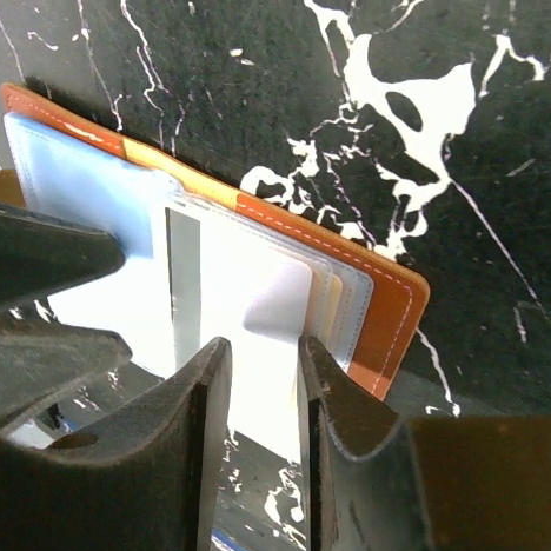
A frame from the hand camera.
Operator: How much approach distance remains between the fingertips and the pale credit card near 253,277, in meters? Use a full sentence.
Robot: Projected onto the approach axis, the distance from the fingertips to the pale credit card near 253,277 comes to 0.020 meters.
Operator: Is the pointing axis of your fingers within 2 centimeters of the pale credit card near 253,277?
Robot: yes
